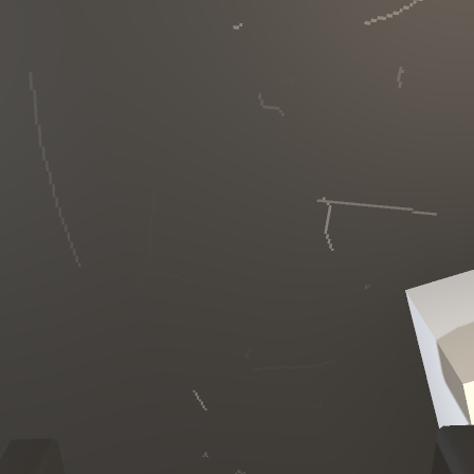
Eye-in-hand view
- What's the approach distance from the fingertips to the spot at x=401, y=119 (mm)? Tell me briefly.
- 61 mm.
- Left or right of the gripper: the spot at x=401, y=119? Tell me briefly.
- Right, no doubt.
